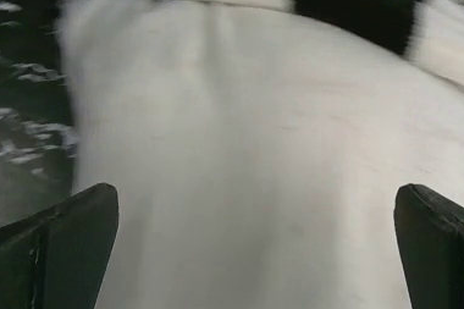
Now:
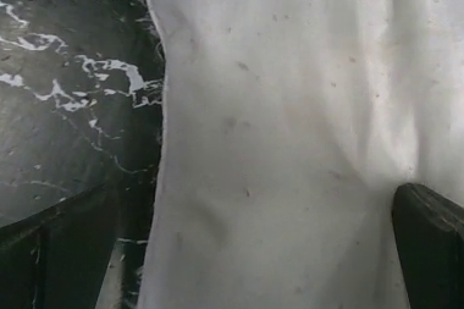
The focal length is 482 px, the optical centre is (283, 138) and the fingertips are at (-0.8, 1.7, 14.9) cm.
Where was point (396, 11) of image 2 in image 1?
[213, 55]
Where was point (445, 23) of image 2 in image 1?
[242, 56]
